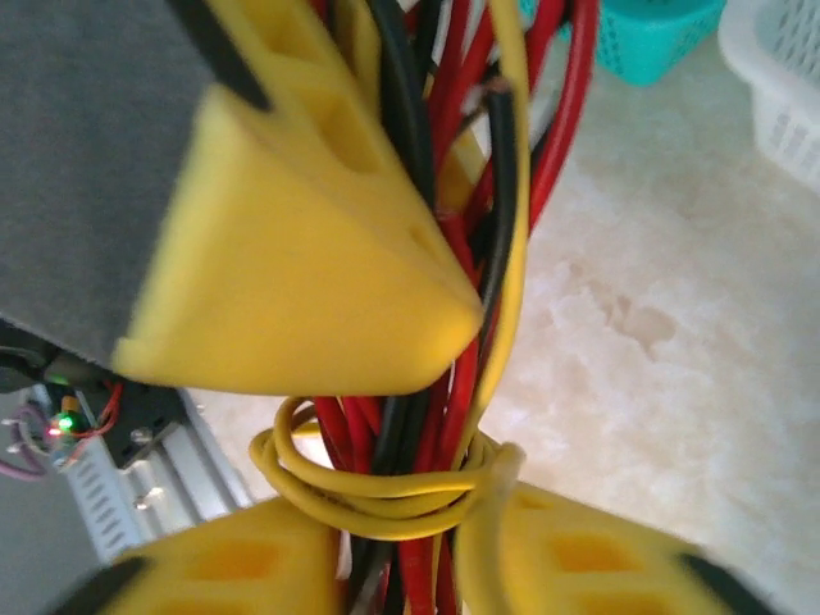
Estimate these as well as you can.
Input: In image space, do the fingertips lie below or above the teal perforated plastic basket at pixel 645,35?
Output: below
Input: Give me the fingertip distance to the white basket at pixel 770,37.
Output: approximately 29.9 cm
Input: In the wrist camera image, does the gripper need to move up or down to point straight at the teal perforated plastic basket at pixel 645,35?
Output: up
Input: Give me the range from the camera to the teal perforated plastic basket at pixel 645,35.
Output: approximately 26.4 cm
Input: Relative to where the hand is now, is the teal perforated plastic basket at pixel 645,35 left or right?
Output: right
